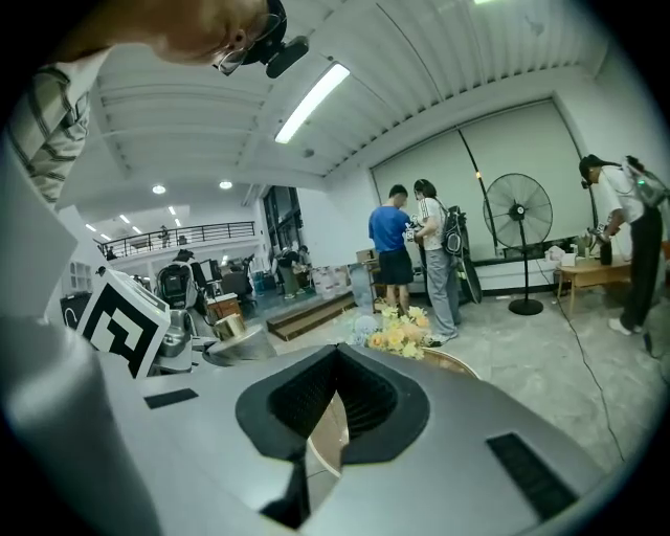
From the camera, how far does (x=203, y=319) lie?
1.053m

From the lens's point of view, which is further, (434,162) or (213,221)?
(213,221)

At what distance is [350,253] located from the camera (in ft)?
10.921

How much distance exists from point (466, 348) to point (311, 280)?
3.680m

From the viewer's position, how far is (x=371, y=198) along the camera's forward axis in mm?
2709

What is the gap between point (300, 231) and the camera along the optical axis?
15.696ft

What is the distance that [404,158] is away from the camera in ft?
7.475

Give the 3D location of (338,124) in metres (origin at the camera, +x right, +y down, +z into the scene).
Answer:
(0.027, -2.057, 1.817)

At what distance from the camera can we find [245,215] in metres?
5.383

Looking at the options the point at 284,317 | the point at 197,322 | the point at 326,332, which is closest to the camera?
the point at 197,322

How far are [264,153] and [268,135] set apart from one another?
639mm

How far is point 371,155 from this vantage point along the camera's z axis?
2472 mm

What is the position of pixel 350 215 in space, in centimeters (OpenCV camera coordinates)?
(27.4, -105.4, 312.7)

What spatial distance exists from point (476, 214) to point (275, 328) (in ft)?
10.912

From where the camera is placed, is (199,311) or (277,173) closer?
(199,311)

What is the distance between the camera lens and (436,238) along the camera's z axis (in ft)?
4.007

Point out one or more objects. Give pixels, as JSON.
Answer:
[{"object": "pedestal fan", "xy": [515, 225]}]

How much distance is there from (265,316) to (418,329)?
2.479 m
